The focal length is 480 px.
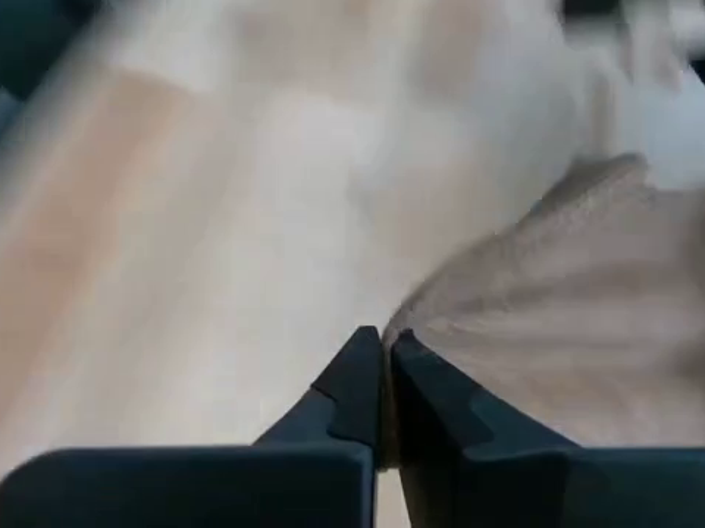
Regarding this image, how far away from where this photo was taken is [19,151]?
18.9 centimetres

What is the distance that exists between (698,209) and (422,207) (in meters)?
0.120

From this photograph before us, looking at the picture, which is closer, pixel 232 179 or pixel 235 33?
pixel 232 179

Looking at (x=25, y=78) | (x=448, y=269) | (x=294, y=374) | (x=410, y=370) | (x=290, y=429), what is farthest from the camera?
(x=25, y=78)

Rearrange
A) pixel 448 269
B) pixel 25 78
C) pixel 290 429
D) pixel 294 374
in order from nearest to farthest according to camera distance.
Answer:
pixel 290 429
pixel 294 374
pixel 448 269
pixel 25 78

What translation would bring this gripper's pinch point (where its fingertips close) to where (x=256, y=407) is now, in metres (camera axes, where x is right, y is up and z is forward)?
(-0.040, -0.028, 0.047)

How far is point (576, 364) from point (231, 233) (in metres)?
0.137

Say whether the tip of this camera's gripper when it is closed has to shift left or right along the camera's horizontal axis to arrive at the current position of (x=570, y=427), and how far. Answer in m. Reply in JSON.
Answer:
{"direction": "right", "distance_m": 0.067}

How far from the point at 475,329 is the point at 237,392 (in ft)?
0.286

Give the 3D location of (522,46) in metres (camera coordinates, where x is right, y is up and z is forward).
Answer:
(0.085, 0.109, 0.240)

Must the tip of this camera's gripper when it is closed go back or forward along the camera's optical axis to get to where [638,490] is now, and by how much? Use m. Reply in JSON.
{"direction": "back", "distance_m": 0.073}

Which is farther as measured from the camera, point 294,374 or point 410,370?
point 294,374

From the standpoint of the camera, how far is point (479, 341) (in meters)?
0.173

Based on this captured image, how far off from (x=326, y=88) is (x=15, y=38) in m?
0.144

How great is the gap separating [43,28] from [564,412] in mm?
273

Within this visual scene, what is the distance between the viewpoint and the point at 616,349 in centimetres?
17.8

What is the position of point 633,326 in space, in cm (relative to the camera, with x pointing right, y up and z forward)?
(10.6, -2.4, 18.1)

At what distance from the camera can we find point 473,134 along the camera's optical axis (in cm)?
21.3

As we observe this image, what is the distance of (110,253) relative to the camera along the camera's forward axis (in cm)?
17.4

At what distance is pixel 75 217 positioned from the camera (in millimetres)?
179

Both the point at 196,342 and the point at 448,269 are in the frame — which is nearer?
the point at 196,342

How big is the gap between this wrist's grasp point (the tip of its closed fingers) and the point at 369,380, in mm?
32

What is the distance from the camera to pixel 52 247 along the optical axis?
0.173 meters

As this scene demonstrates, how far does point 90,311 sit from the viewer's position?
165 mm

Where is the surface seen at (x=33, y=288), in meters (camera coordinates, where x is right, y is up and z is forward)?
(-0.114, -0.009, 0.166)

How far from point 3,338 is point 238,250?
85 millimetres

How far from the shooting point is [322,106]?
21.2 cm
